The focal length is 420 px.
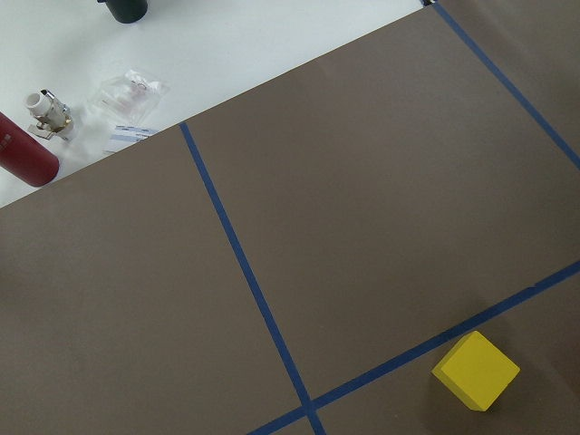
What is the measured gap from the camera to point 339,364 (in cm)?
44.1

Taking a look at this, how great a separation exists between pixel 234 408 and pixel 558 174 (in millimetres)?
448

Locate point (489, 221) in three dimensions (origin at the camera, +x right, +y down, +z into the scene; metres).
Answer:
(0.226, 0.003, 0.476)

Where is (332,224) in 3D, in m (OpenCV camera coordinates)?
(0.050, 0.006, 0.500)

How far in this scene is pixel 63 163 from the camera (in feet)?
2.30

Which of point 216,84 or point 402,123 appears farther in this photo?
point 216,84

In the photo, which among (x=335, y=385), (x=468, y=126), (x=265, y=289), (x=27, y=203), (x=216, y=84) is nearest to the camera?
(x=335, y=385)

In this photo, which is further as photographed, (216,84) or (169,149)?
(216,84)

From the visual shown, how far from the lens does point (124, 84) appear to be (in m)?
0.74

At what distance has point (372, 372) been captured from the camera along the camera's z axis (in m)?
0.43

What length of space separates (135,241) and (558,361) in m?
0.49

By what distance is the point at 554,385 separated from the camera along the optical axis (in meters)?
0.41

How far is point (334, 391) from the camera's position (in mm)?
433

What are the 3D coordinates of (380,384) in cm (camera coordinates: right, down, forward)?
(9.2, 16.9, 43.0)

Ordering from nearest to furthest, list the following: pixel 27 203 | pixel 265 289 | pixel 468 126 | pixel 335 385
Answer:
pixel 335 385 → pixel 265 289 → pixel 468 126 → pixel 27 203

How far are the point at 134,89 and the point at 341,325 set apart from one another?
0.55 metres

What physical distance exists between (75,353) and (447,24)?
0.64 metres

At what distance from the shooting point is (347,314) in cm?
45.9

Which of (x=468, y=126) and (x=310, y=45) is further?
(x=310, y=45)

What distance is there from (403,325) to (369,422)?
103mm

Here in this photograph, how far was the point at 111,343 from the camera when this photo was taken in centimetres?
48.1

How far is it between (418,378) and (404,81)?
37.1 centimetres

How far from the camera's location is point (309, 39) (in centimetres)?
73.0
